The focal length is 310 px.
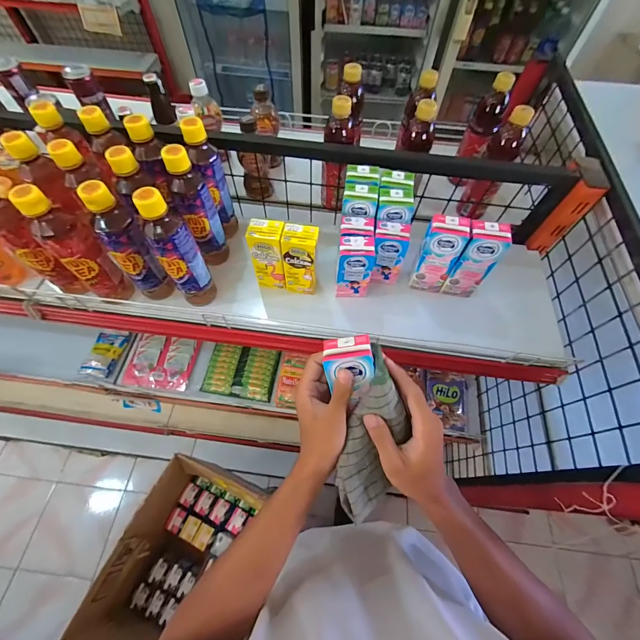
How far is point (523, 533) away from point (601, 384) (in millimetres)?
1252

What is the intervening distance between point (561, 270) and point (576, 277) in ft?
0.14

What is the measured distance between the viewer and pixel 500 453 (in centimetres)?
69.9

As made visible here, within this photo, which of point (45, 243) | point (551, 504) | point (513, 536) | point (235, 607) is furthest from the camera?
point (513, 536)

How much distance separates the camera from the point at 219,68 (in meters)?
1.48

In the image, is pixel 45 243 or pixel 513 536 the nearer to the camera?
pixel 45 243

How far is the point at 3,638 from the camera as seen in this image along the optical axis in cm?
107.2

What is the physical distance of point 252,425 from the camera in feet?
3.46

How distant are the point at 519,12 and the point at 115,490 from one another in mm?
2741

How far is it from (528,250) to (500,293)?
14.8 cm

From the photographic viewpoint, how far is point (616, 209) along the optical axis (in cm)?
46.1

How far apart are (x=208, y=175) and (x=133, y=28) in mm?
2258

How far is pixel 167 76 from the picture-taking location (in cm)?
205.3

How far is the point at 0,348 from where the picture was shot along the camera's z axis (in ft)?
3.00

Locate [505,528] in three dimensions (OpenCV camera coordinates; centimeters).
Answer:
(80.2, 90.2, 133.8)

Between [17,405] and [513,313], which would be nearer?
[513,313]

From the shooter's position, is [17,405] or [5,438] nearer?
[17,405]

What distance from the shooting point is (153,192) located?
0.36m

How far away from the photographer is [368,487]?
1.142 ft

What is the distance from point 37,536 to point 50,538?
0.05 m

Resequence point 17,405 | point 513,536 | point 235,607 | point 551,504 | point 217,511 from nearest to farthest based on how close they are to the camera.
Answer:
1. point 235,607
2. point 551,504
3. point 217,511
4. point 17,405
5. point 513,536

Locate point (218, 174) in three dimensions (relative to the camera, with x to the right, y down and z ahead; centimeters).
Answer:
(-15.8, -22.6, 48.3)

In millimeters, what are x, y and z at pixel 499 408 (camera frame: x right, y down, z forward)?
(425, 209, 734)
